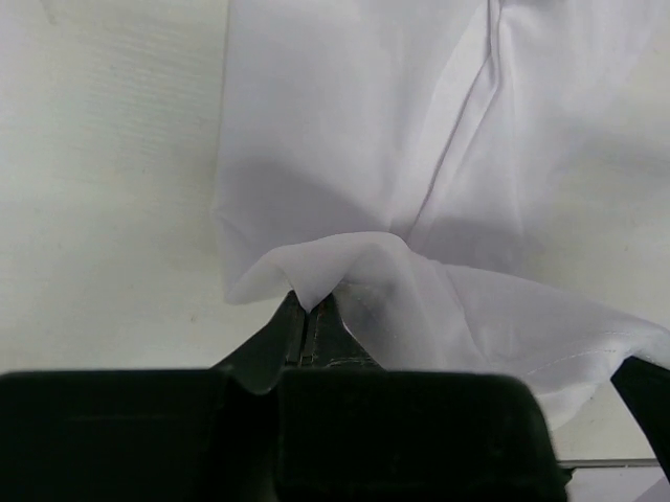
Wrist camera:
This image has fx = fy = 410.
the depth at the surface at (162,214) in cm? No need to be exact. Just the number. 25
The surface at (194,33) or the surface at (482,407), farther from camera? surface at (194,33)
If you stretched a string from the surface at (482,407) straight to the surface at (162,214), how long would it be in cm? No need to be exact. Just the number. 25
camera to the surface at (45,283) distance pls
In cm, please. No need to be exact. Just the number. 26
